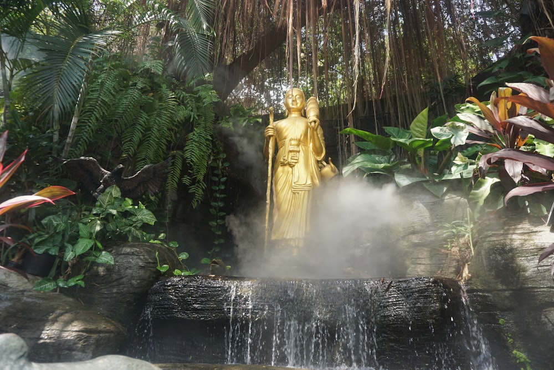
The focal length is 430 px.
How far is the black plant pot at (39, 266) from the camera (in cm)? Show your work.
Edges: (23, 263), (54, 263)
Physical size ≈ 25.6 cm
Apparent size = 54 − 23 = 31 px
Distance = focal length × physical size / apparent size = 430 × 25.6 / 31 = 355.1 cm
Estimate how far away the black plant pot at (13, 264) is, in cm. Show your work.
Edges: (4, 263), (22, 266)
Physical size ≈ 15.7 cm
Apparent size = √((22 − 4)² + (266 − 263)²) = 18 px
Distance = focal length × physical size / apparent size = 430 × 15.7 / 18 = 375.1 cm
